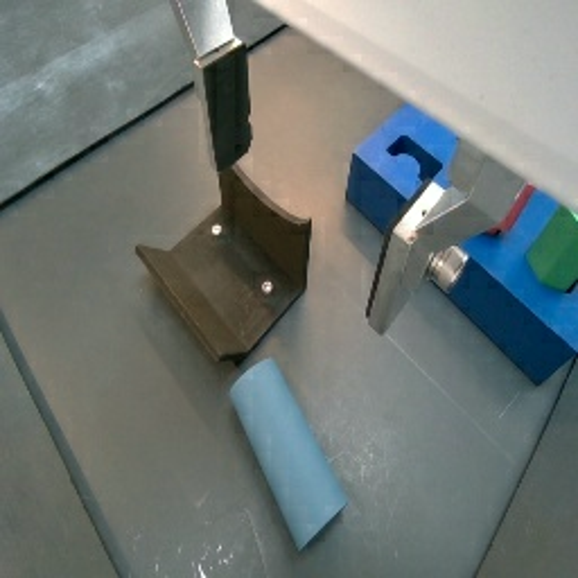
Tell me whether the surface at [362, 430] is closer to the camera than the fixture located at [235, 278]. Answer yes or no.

Yes.

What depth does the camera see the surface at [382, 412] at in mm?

293 millimetres.

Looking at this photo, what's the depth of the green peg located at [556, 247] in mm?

271 millimetres.

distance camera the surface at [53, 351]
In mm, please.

314 millimetres.

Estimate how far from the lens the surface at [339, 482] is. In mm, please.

269 millimetres.

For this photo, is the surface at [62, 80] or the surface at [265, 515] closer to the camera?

The surface at [265, 515].

